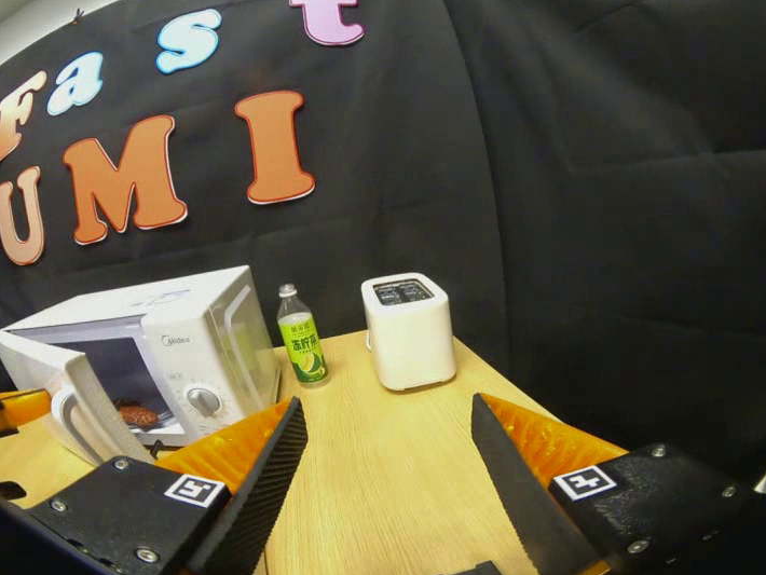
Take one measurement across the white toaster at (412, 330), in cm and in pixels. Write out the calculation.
Physical size ≈ 12.4 cm
Opposite edges: (368, 337), (451, 325)
Size in pixels = √((451 − 368)² + (337 − 325)²) = 84 px
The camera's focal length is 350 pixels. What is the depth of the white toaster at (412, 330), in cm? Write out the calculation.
Depth = focal length × physical size / size in pixels = 350 × 12.4 / 84 = 51.7 cm
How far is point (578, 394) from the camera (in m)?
0.743
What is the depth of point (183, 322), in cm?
30.8
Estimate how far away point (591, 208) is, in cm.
67.3
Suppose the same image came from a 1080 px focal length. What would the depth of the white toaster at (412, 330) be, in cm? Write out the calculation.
Depth = focal length × physical size / size in pixels = 1080 × 12.4 / 84 = 159.4 cm
